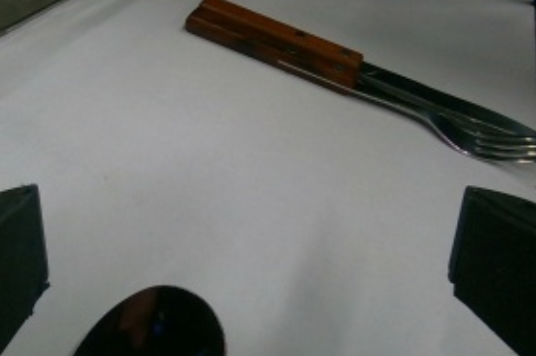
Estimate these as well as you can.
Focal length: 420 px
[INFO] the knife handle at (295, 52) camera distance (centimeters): 22.1
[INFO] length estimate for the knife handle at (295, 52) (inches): 3.8
